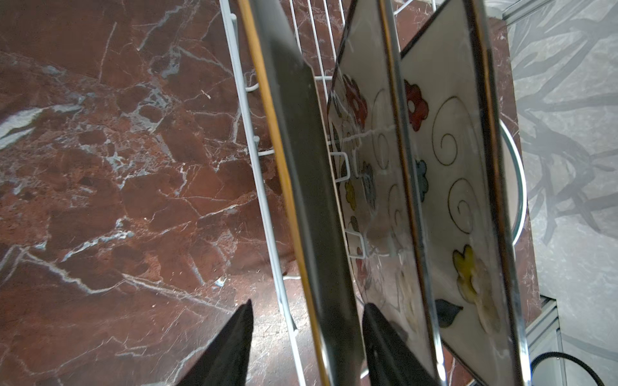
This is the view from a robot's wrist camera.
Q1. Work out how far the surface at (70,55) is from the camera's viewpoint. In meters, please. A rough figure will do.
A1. 0.20 m, roughly.

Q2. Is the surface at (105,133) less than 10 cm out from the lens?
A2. No.

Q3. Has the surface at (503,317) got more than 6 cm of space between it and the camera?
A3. Yes.

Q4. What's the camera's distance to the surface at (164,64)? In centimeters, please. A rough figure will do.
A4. The surface at (164,64) sits about 23 cm away.

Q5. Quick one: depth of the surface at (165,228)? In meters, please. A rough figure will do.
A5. It's 0.23 m away.

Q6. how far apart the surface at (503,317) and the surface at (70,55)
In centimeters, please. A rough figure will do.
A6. It's about 38 cm.

